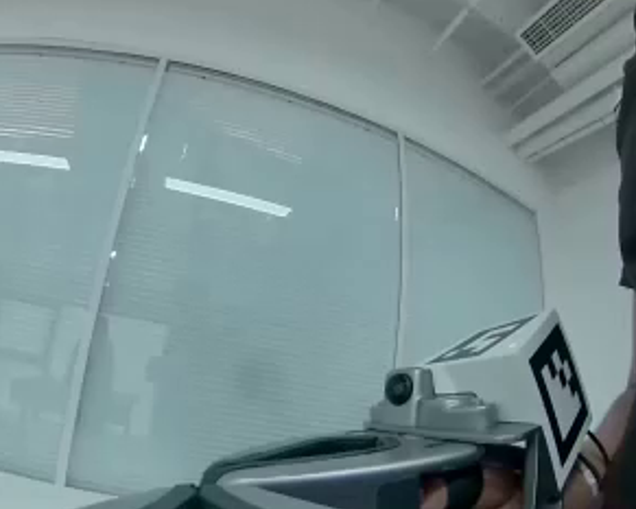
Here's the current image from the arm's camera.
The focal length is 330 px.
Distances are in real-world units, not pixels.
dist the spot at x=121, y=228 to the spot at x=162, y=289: 250 mm
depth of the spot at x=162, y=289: 935 mm
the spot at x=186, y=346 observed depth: 912 mm
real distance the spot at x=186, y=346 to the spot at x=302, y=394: 416 mm
